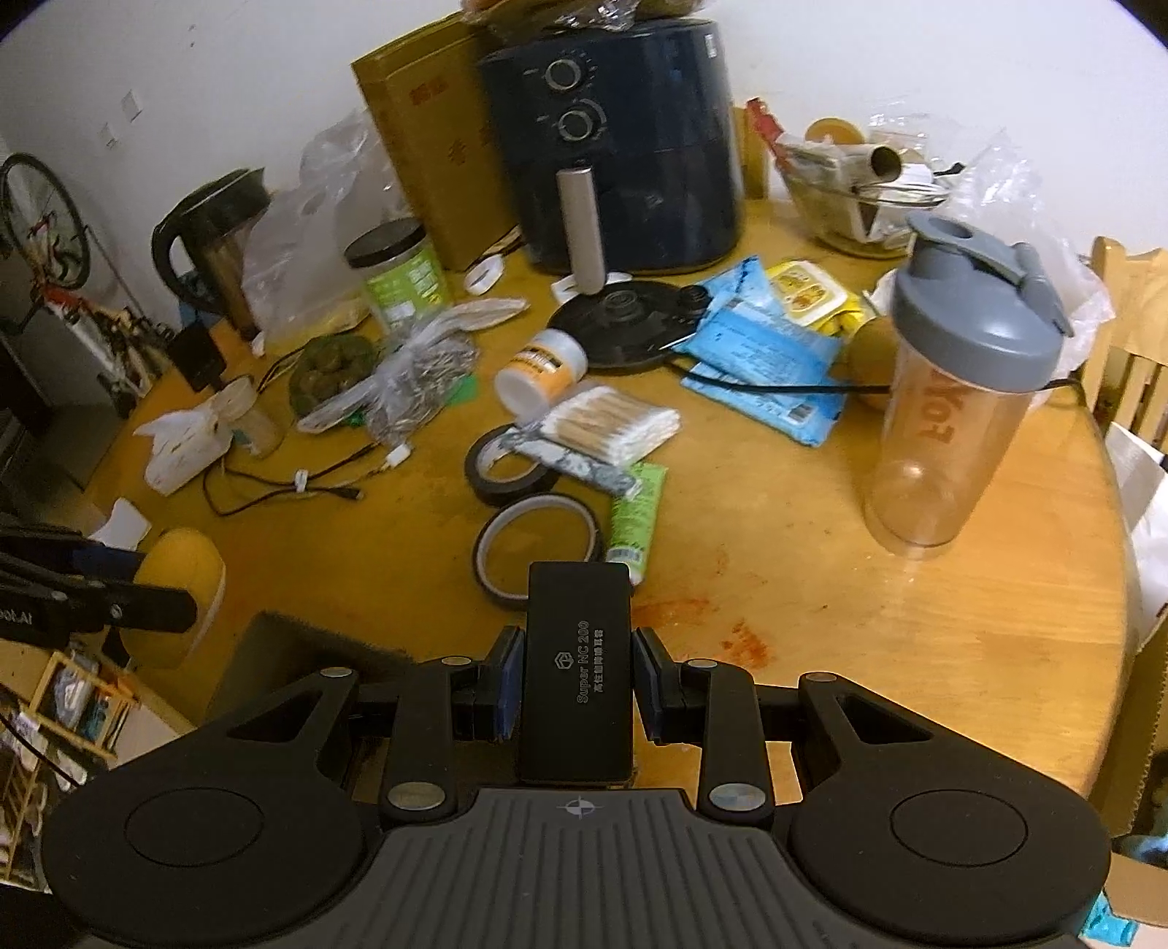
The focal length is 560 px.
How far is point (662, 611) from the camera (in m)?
0.316
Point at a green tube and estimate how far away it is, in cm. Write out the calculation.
Position in the image: (634, 518)
Opposite edges: (611, 517), (654, 526)
Span in pixels = √((654 - 611)² + (526 - 517)²) = 44 px
True span ≈ 2.7 cm
Depth = focal length · true span / span in pixels = 560 · 2.7 / 44 = 34.4 cm
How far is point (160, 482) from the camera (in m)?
0.503
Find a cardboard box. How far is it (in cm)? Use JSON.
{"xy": [420, 84], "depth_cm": 41.8}
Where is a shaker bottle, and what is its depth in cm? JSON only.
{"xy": [979, 321], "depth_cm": 16.7}
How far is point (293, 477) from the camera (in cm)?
47.2
